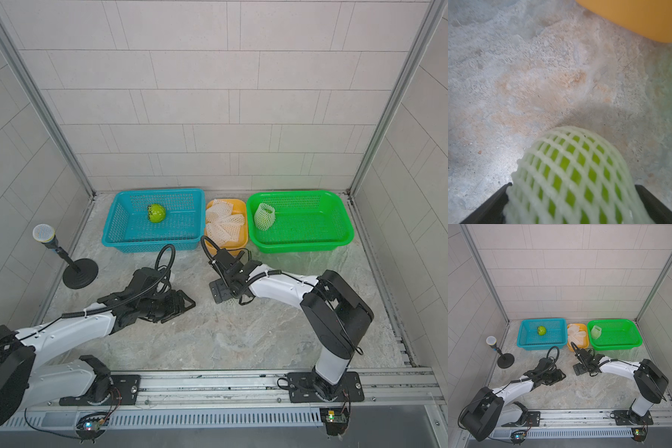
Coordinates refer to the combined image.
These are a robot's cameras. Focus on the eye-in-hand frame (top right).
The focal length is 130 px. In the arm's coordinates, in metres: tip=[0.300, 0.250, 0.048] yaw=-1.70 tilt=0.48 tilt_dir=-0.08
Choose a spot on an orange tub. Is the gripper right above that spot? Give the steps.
Orange tub: pixel (670, 20)
Going straight down, the gripper lands at: (573, 171)
Offset right in the picture ≈ 0.068 m
Offset up in the picture ≈ 0.115 m
Picture right, in the arm's axes = (cos(yaw), sin(yaw)) = (cos(-1.70), sin(-1.70)) = (-0.129, -0.992)
Picture up, in the arm's axes = (-sin(yaw), cos(yaw)) = (0.992, -0.129)
Move = offset right × picture right + offset up × picture up = 0.068 × (-0.129, -0.992) + 0.115 × (0.992, -0.129) = (0.105, -0.082) m
New position = tip + move = (0.300, 0.250) + (0.105, -0.082) = (0.405, 0.168) m
Distance to move = √(0.105² + (-0.082)²) = 0.133 m
Lined up (within 0.02 m)? 0.133 ≥ 0.02, so no
